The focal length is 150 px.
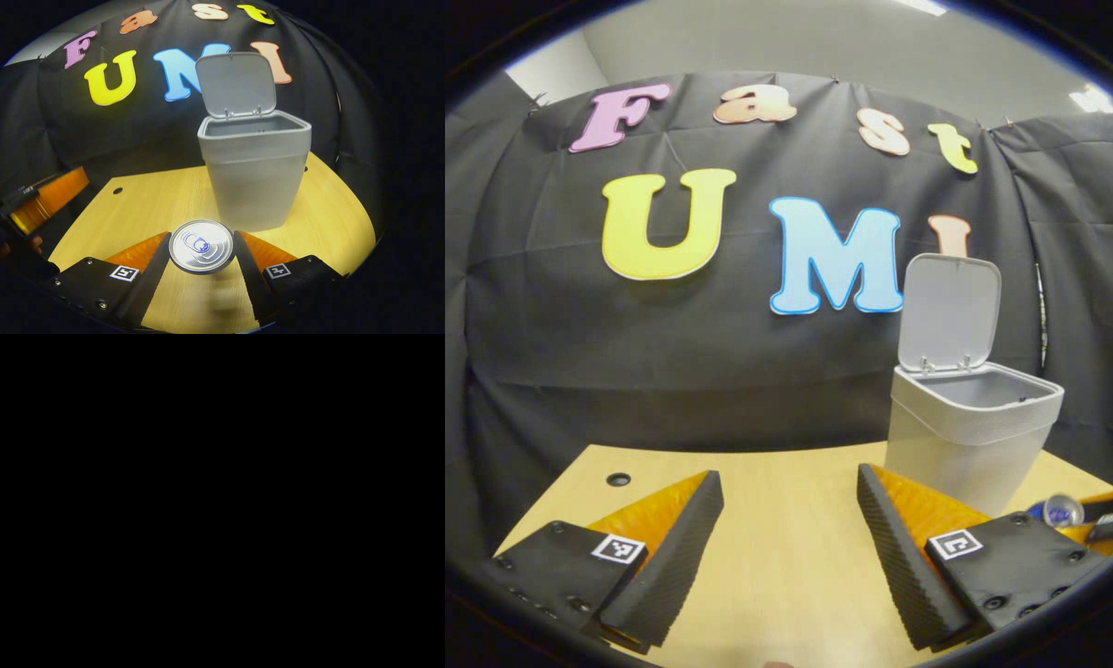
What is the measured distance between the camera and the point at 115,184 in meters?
0.582

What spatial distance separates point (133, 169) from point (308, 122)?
969mm

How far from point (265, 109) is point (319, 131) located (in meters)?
0.563

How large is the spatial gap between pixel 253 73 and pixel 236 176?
0.287 metres

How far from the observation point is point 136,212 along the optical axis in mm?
414

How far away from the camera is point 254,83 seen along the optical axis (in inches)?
12.09

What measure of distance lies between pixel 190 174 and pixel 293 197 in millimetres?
429

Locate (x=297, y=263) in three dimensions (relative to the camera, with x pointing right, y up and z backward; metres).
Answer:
(0.053, -0.071, -0.068)

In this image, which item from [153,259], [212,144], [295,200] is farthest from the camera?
[295,200]

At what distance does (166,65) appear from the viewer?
43.8 centimetres

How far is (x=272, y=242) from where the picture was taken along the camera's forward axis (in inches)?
11.75

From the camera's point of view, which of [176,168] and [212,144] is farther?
[176,168]

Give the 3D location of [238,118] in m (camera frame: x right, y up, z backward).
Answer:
(0.044, 0.141, -0.358)

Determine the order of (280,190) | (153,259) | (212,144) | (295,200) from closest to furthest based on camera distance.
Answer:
(153,259)
(212,144)
(280,190)
(295,200)

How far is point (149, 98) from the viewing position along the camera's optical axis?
49.8 cm

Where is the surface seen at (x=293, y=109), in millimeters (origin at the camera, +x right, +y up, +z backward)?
(370, 323, -629)

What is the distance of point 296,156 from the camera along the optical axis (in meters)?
0.215

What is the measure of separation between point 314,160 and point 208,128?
562mm

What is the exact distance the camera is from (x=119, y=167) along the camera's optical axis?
24.79 inches

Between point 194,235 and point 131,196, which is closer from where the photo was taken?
point 194,235

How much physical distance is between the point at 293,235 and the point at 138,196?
54.8cm

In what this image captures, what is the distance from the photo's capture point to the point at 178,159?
2.206 ft

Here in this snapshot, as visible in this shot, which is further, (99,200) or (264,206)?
(99,200)
